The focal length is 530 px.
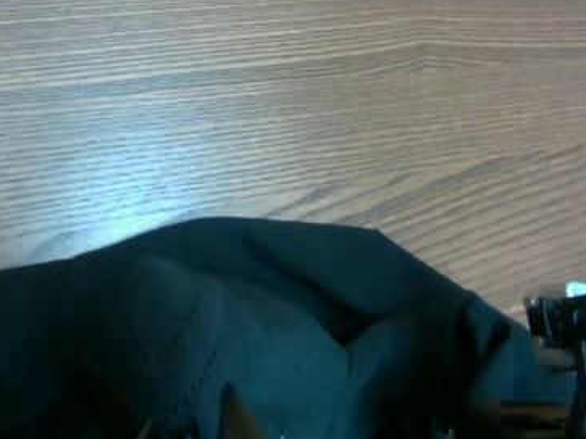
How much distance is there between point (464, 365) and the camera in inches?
15.59

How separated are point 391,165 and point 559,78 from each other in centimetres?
20.6

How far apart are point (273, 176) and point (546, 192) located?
254mm

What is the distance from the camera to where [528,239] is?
47.0 cm

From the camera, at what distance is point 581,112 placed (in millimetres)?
518

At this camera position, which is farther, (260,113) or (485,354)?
(485,354)

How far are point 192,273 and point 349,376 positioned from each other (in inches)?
4.89

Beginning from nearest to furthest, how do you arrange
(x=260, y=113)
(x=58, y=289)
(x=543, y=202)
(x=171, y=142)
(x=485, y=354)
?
(x=58, y=289) → (x=171, y=142) → (x=260, y=113) → (x=485, y=354) → (x=543, y=202)

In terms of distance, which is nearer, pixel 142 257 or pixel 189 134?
pixel 142 257

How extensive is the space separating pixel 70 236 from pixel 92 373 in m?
0.083

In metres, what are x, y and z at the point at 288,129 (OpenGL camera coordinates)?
(-0.005, 0.064, -0.380)

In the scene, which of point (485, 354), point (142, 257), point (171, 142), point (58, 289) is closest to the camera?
point (58, 289)

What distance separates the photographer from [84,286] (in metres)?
0.295

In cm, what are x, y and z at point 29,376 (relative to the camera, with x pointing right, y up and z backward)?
(-14.5, -8.8, -27.1)

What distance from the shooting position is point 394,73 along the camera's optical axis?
42.9 cm

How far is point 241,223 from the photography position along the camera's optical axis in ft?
1.137

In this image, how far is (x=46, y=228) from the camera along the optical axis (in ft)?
0.975

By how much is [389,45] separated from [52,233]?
29.4 centimetres

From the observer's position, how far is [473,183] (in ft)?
1.479

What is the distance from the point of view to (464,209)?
443mm

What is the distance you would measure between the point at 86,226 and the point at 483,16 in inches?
14.90

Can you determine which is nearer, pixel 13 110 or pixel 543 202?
pixel 13 110

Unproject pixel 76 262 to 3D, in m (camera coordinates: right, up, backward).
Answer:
(-0.130, -0.026, -0.299)
